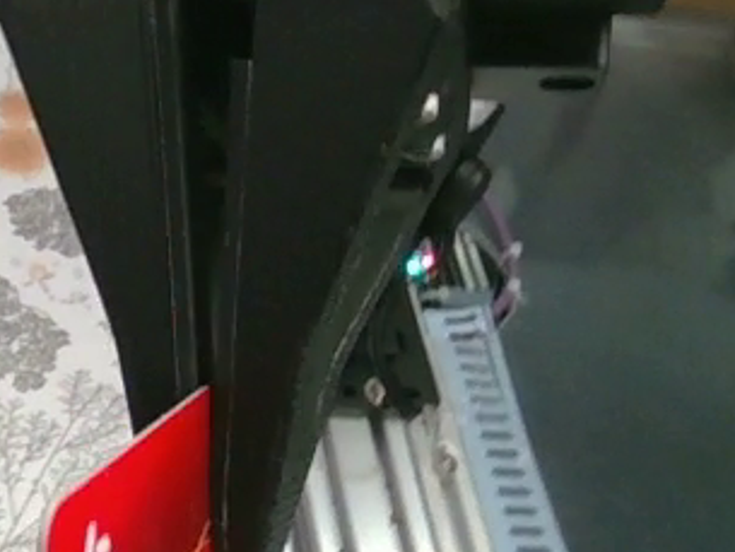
In camera coordinates, the spot at (254, 181) has a depth of 11.6 centimetres.
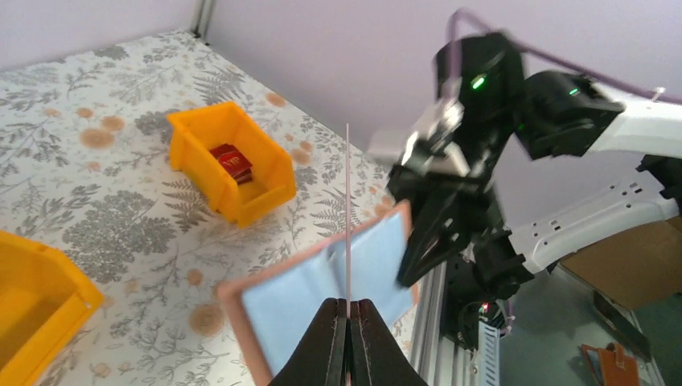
In camera coordinates, the spot at (13, 266) has a depth of 31.3 centimetres.
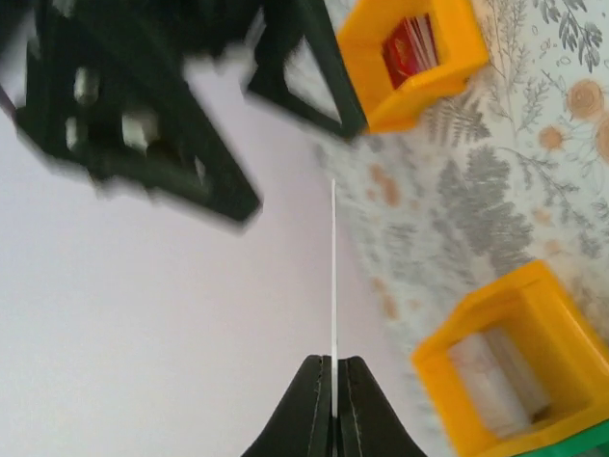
In camera coordinates, the spot at (347, 192) has a depth of 68.7 centimetres.
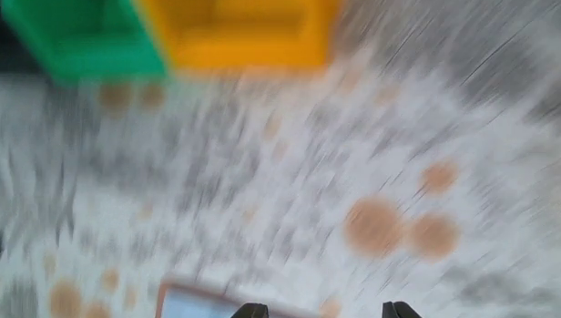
In camera coordinates, the spot at (15, 252) has a depth of 39.9 centimetres.
